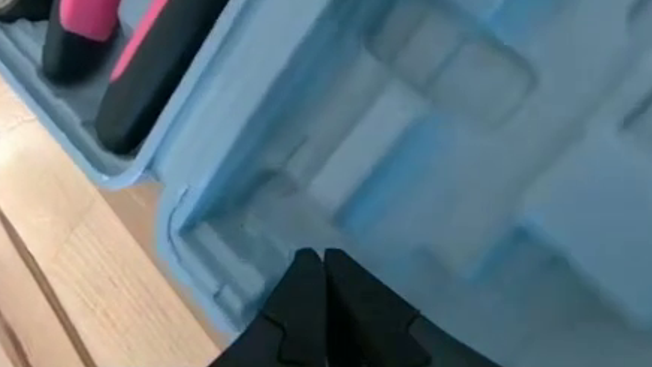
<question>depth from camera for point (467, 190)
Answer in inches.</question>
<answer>4.5</answer>
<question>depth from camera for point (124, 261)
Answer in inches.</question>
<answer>6.0</answer>
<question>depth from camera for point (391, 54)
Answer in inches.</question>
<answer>4.7</answer>
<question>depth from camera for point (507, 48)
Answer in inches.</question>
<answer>4.3</answer>
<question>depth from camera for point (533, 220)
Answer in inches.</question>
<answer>4.3</answer>
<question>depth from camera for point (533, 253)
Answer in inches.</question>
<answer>4.3</answer>
